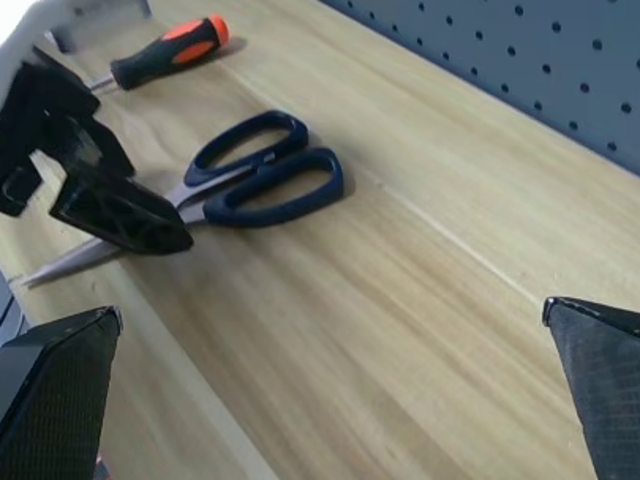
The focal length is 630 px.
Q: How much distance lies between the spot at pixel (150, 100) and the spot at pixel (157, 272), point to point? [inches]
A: roughly 6.1 inches
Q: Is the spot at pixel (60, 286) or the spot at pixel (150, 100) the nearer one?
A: the spot at pixel (60, 286)
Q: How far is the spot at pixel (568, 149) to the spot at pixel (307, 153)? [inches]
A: roughly 5.6 inches
